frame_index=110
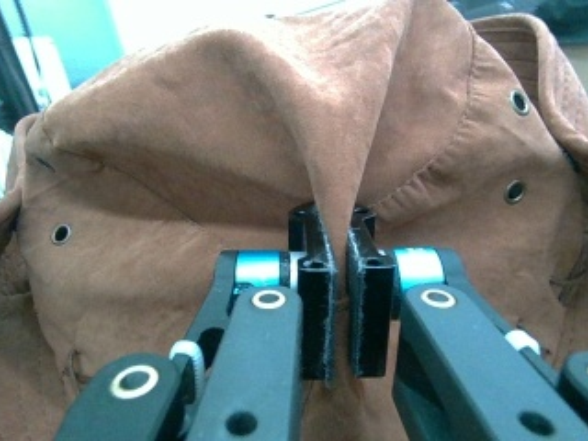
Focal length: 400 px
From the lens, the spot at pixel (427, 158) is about 17 centimetres away.
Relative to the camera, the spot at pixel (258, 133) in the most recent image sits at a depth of 16 centimetres.
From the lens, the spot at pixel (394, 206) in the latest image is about 17 centimetres away.
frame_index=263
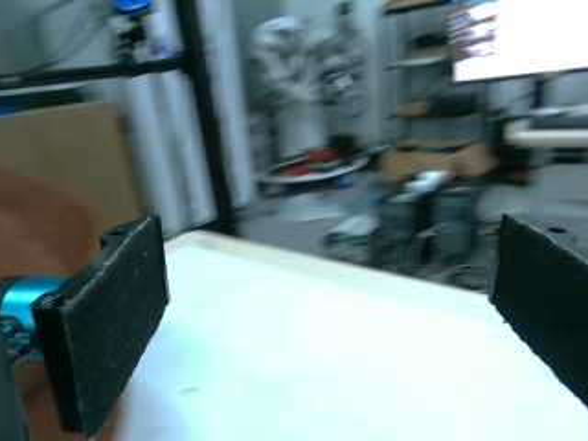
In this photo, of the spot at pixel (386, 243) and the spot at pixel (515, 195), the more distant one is the spot at pixel (515, 195).
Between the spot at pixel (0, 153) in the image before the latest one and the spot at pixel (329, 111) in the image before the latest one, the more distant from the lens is the spot at pixel (0, 153) in the image before the latest one.
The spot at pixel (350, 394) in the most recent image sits 39 centimetres from the camera.
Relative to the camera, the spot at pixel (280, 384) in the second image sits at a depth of 41 centimetres.
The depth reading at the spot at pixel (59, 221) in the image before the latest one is 18 centimetres.
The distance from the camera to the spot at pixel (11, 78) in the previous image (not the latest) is 122 centimetres.
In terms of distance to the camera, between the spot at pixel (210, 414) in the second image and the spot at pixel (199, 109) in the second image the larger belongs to the spot at pixel (199, 109) in the second image.
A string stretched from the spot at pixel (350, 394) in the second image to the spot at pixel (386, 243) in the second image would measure 138 centimetres.
